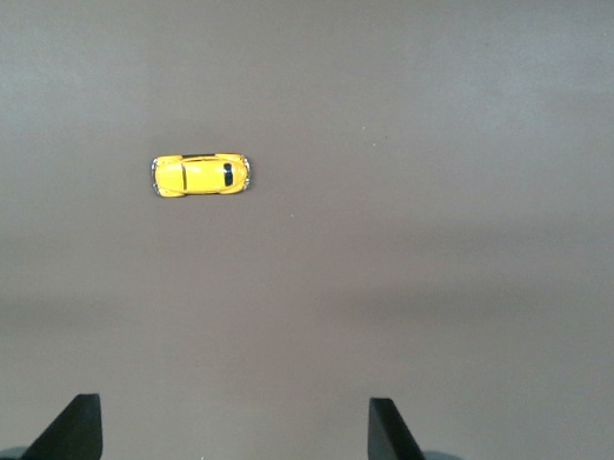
I want to touch the car. How should I move, in my own frame? Give it in mm.
Answer:
left: 66, then up: 94, then forward: 359
